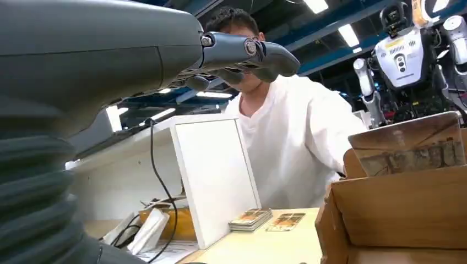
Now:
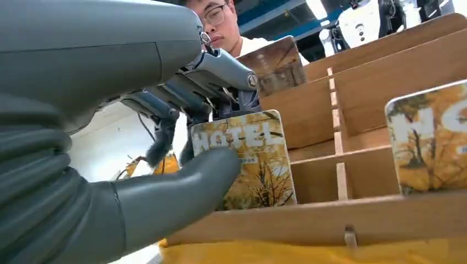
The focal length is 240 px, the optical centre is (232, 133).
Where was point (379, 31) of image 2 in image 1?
[422, 62]
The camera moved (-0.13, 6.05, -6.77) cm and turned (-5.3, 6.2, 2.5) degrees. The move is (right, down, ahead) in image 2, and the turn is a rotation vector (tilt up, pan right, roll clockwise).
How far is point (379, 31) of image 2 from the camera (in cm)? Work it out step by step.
In image 1: (422, 62)
Lens distortion: small
Without the rotation = (422, 62) rotated by (5.3, -6.2, -2.5) degrees = (385, 36)
Parallax in x = 385 - 379 = 6 px, too small to triangulate
Estimated depth ≈ 168.0 cm
